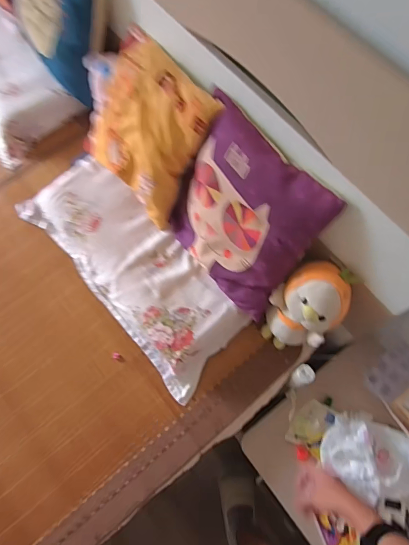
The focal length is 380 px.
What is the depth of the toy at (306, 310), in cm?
83.8
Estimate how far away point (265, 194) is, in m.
0.76
